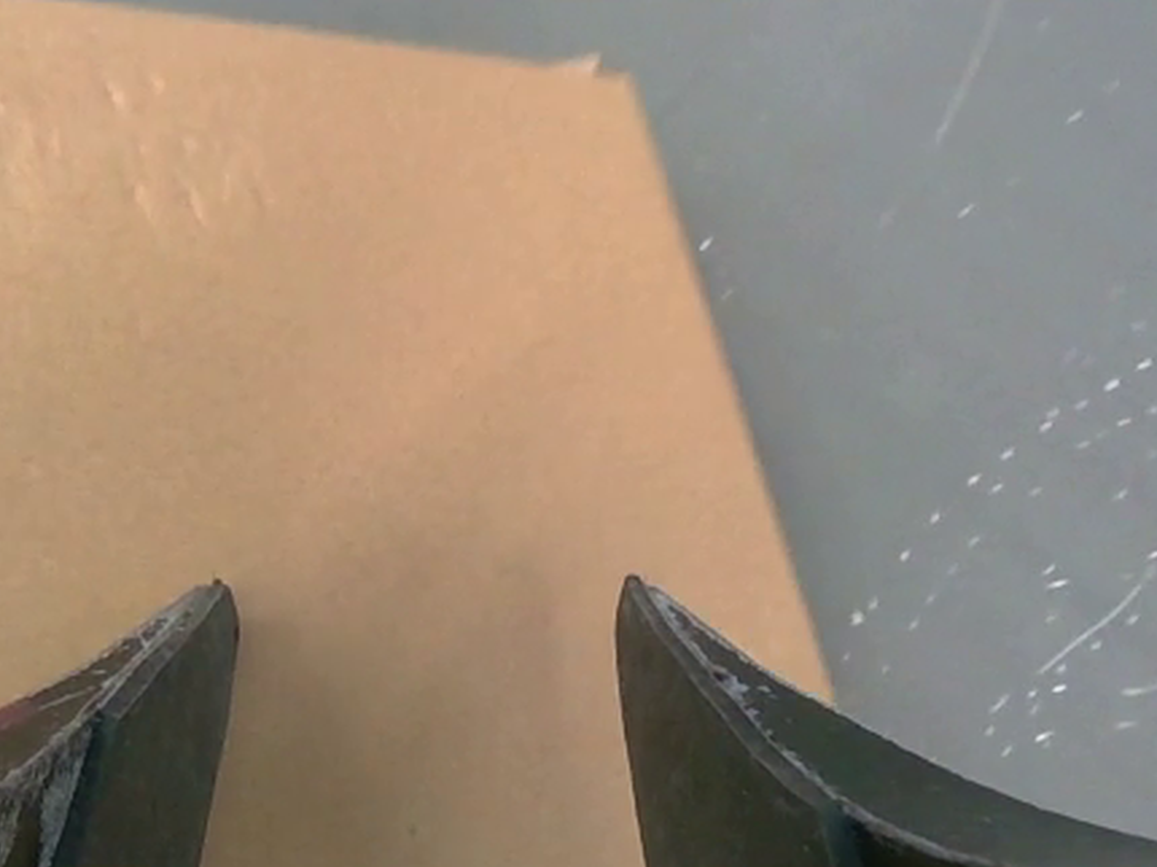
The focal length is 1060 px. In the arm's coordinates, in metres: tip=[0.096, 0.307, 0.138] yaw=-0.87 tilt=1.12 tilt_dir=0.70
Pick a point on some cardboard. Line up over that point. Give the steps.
Cardboard: at (25, 319)
Going straight down, the gripper lands at: (425, 625)
Error right in the image ≈ -0.063 m
Error up in the image ≈ 0.045 m
Image right, in the arm's axes = (cos(yaw), sin(yaw)) = (cos(-0.87), sin(-0.87)) = (0.645, -0.764)
Image up, in the arm's axes = (-sin(yaw), cos(yaw)) = (0.764, 0.645)
Move = error right × image right + error up × image up = -0.063 × (0.645, -0.764) + 0.045 × (0.764, 0.645) = (-0.006, 0.077) m
Target = tip + move = (0.096, 0.307) + (-0.006, 0.077) = (0.090, 0.384) m
Distance to move = √((-0.006)² + 0.077²) = 0.077 m
Lined up to begin with (within 0.02 m)? 0.077 ≥ 0.02, so no
